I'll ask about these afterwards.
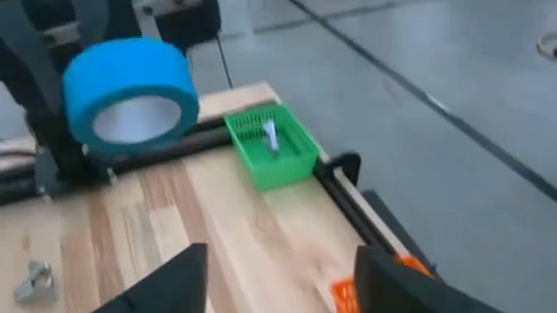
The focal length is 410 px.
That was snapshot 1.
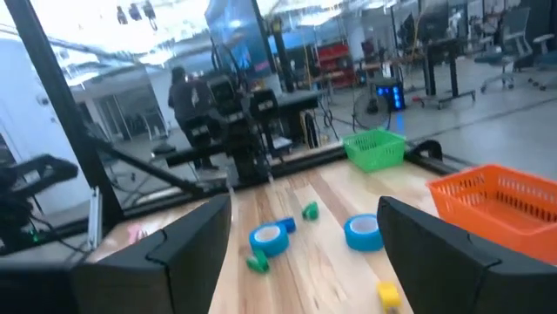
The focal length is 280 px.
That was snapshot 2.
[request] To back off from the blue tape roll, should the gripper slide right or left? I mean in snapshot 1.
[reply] Right.
